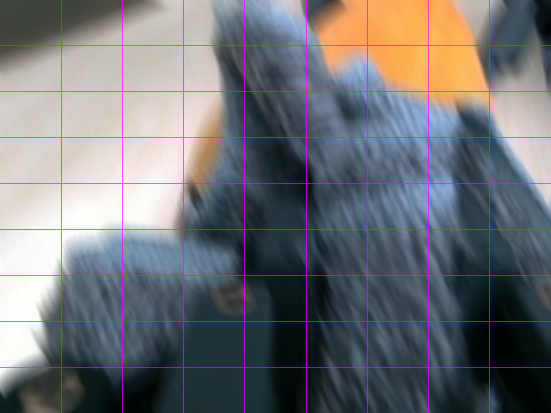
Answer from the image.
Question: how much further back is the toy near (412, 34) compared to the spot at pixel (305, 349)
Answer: Roughly 1.9 in.

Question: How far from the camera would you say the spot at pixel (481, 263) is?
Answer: Looks like 2.8 in.

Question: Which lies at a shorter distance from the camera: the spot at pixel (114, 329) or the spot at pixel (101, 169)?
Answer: That would be the spot at pixel (114, 329).

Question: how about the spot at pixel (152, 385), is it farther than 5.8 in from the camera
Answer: Nope

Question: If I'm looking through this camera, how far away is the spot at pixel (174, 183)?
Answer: About 9.5 in.

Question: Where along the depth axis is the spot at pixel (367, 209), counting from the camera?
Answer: Somewhere near 3.0 in.

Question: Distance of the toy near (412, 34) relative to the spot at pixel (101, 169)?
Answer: It comes to 6.8 in.

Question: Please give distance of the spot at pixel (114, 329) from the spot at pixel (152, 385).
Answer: I'd say 0.9 in.

